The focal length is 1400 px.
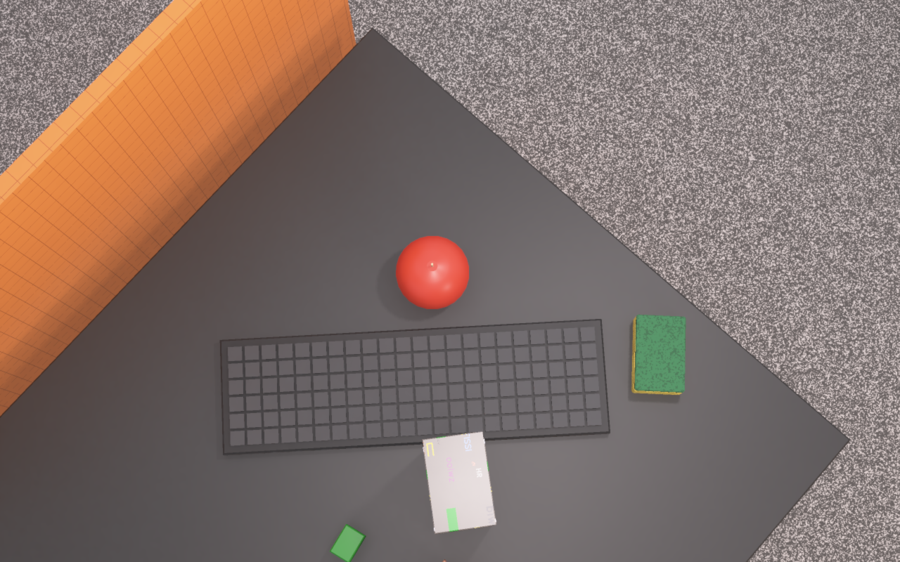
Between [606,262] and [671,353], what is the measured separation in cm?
13.2

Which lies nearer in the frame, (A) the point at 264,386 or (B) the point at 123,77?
(B) the point at 123,77

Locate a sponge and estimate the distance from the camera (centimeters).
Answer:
(658, 355), 156.4 centimeters

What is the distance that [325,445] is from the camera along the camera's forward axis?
1563 millimetres

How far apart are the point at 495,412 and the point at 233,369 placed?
29.9 centimetres

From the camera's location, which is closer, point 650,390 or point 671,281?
point 650,390

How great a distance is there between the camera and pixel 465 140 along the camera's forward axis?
1641 mm

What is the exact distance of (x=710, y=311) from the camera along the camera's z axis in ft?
7.626

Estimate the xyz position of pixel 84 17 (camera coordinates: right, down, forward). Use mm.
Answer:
(-631, -455, 2416)

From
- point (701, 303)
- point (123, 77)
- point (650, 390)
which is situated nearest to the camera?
point (123, 77)

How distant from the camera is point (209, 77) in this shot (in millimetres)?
1510

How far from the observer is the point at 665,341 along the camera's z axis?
1.567 m

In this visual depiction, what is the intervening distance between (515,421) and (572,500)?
110mm

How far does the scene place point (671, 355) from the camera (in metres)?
1.564

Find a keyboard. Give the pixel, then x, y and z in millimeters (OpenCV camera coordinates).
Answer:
(413,386), at (-42, 119, 1575)

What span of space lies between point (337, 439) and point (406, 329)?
0.146 meters

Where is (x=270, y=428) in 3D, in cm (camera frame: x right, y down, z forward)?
(-20.1, 16.5, 156.6)

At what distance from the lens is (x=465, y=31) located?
2.412 m

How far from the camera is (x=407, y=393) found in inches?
61.82
